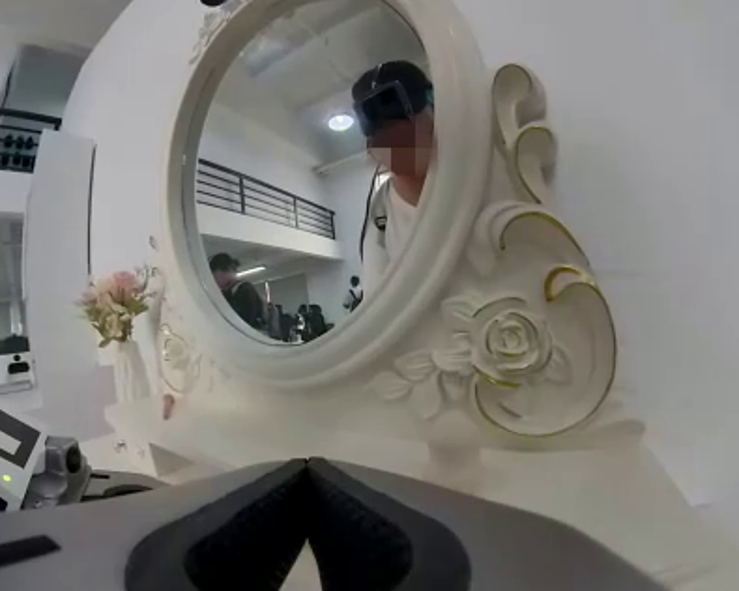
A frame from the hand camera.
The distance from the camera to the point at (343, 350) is 28 centimeters.
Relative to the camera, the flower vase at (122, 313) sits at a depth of 42 centimeters.
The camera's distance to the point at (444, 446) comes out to 18 centimeters.
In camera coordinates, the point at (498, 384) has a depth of 22 centimeters.
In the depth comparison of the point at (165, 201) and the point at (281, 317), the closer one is the point at (281, 317).
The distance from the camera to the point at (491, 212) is 23 centimeters.
